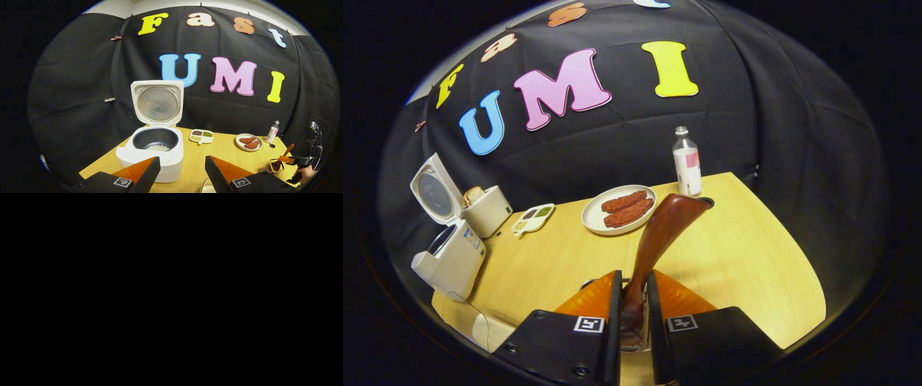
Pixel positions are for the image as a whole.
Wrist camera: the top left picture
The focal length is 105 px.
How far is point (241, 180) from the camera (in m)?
0.061
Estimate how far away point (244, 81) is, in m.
0.656
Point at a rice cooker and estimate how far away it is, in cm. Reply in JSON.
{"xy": [154, 153], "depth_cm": 29.6}
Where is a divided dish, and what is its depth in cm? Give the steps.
Position in the image: (201, 136)
Opposite edges: (189, 135), (213, 138)
Size in the image = √((213 - 189)² + (138 - 135)²) = 24 px
True size ≈ 16.5 cm
Distance from the camera = focal length · true size / size in the image = 105 · 16.5 / 24 = 72.2 cm
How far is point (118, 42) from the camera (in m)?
0.706
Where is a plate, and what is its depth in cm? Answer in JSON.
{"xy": [249, 142], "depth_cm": 56.8}
